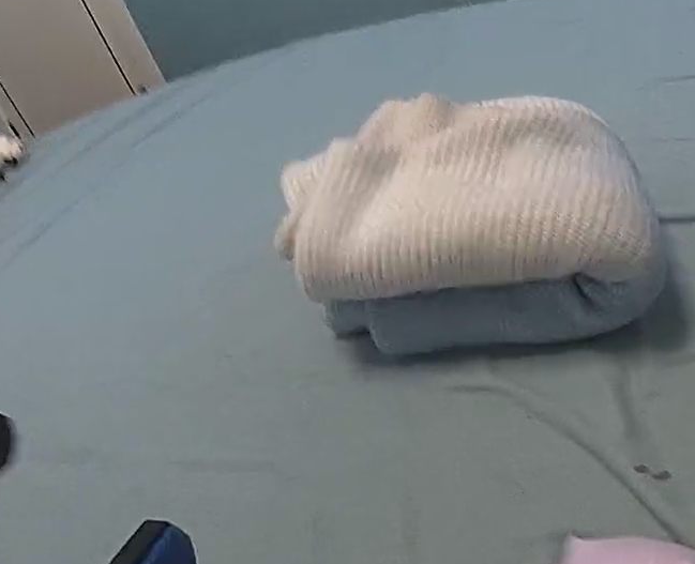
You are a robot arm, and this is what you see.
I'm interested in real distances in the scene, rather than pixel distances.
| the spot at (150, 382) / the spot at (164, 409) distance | 4.2 cm. |
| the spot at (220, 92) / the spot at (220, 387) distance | 60.8 cm. |
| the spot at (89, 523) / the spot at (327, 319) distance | 27.0 cm. |
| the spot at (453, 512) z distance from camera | 39.7 cm. |
